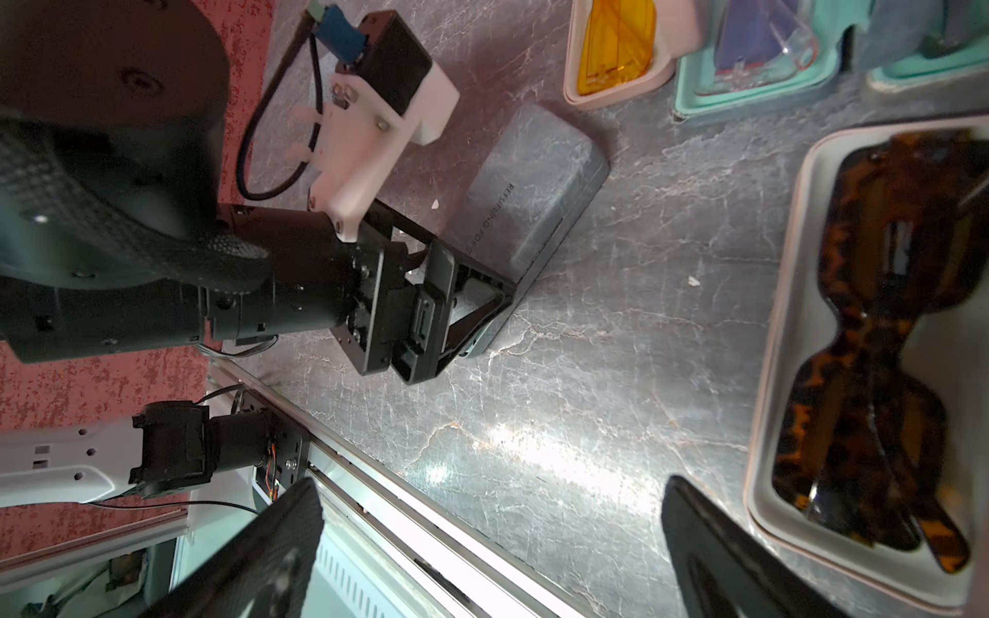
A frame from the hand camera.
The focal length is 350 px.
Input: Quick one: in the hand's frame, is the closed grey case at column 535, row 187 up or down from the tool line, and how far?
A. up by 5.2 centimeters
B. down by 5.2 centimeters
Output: A.
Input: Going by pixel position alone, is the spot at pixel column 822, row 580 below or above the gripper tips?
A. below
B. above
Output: A.
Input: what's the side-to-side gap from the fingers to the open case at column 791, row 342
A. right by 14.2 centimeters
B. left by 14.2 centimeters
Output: A.
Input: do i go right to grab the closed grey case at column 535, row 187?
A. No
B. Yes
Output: B.
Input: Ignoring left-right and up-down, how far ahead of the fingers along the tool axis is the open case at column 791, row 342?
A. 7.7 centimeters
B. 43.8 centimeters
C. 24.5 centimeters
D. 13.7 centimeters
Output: A.
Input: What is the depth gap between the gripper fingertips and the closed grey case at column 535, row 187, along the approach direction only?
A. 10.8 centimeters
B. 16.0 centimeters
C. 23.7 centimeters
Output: B.
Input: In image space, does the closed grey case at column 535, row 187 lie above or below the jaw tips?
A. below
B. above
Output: B.
